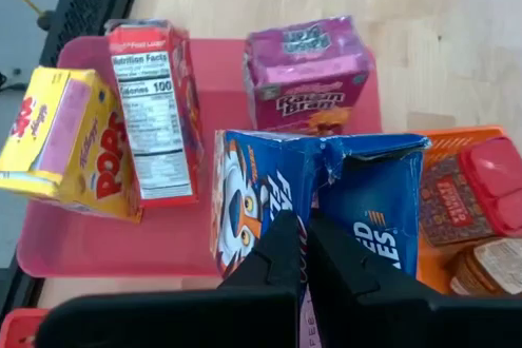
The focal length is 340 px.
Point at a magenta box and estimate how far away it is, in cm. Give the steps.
Location: (306, 63)
Edges: (247, 82), (369, 72)
Size in the image = sqrt((369 - 247)**2 + (82 - 72)**2) = 122 px
True size ~ 7.5 cm
Depth = focal length * true size / size in the image = 340 * 7.5 / 122 = 20.9 cm
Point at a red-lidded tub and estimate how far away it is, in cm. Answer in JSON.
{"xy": [500, 184], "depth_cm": 22.6}
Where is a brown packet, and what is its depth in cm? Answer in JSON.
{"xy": [520, 264], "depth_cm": 21.9}
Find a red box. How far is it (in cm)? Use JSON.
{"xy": [154, 111], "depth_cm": 21.7}
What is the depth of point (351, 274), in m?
0.07
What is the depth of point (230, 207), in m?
0.15
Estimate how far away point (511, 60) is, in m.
0.36
